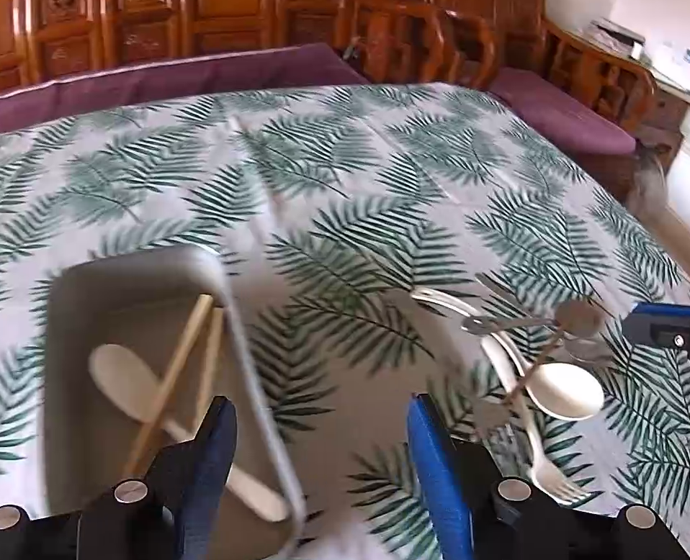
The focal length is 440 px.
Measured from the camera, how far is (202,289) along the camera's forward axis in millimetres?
307

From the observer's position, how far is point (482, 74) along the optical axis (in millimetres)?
834

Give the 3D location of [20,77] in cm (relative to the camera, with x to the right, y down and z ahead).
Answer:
(-88.4, -57.5, 88.6)

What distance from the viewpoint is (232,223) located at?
1.284 ft

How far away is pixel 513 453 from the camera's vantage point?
0.874 feet

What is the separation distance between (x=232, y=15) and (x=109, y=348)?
1.128 m

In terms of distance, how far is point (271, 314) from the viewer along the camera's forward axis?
12.69 inches

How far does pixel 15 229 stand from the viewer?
0.349 m

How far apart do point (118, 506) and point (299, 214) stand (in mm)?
359

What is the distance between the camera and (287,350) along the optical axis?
30.2 cm

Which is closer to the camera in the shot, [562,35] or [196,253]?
[196,253]

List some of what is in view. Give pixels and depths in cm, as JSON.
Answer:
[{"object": "grey tray", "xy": [64, 381], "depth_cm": 22.7}, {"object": "leaf-print cloth", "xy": [325, 178], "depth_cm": 46.4}, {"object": "spoon", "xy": [123, 373], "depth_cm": 24.6}]

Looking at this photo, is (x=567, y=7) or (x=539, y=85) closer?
(x=539, y=85)

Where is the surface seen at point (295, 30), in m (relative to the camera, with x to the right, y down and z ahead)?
(-0.135, -0.727, 1.138)

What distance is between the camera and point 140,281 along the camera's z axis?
0.940ft

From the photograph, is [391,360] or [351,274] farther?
[351,274]

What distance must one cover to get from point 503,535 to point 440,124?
2.053ft

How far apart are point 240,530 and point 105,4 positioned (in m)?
1.255
